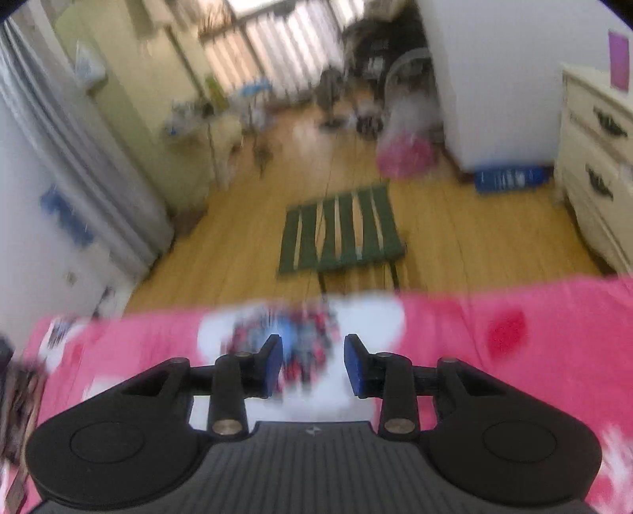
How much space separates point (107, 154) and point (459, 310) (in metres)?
1.57

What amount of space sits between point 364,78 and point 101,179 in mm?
1413

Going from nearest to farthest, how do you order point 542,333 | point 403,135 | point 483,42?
1. point 542,333
2. point 483,42
3. point 403,135

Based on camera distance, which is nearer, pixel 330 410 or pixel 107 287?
pixel 330 410

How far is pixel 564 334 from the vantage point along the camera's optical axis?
0.667 ft

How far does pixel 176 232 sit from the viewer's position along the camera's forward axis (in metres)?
1.55

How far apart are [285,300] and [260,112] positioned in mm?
1967

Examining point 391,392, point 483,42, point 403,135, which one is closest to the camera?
point 391,392

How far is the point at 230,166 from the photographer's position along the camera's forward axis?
1903mm

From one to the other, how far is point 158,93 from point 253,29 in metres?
1.21

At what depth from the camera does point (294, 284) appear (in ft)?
3.44

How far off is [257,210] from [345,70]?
90.6 centimetres

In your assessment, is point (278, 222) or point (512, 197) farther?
point (278, 222)

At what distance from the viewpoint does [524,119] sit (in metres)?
0.79

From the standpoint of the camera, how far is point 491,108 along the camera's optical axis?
2.667 ft

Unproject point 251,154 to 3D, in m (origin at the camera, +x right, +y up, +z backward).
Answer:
(-0.498, 0.859, -2.011)

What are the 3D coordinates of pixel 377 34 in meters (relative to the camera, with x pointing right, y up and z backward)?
(0.272, 1.104, -1.031)

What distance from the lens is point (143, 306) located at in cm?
128.1

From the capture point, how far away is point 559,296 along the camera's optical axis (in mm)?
228

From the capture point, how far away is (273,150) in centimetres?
193.0

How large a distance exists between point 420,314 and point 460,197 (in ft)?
3.11

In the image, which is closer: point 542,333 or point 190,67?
point 542,333

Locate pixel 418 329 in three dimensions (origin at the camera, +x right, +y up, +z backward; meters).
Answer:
(0.094, -0.056, -0.265)
